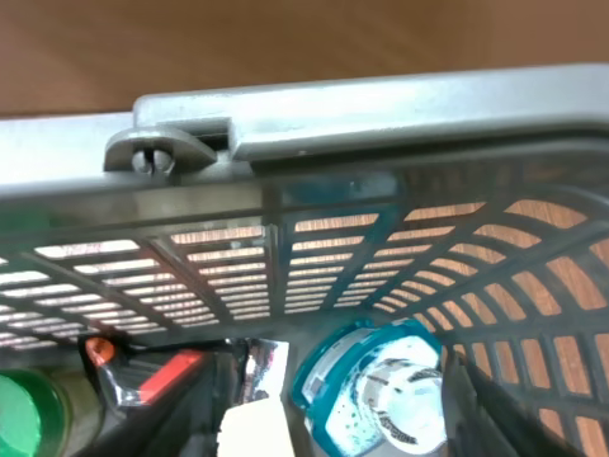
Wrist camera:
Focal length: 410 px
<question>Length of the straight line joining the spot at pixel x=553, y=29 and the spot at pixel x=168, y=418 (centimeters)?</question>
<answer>37.4 cm</answer>
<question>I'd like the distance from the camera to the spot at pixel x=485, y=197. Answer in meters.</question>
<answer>0.125 m</answer>
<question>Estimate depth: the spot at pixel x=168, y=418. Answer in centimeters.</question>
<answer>6.7 cm</answer>
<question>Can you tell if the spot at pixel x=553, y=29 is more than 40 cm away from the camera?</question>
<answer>nope</answer>
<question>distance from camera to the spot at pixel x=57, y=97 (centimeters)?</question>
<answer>35.5 cm</answer>
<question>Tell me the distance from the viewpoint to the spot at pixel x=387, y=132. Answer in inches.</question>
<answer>3.4 in</answer>
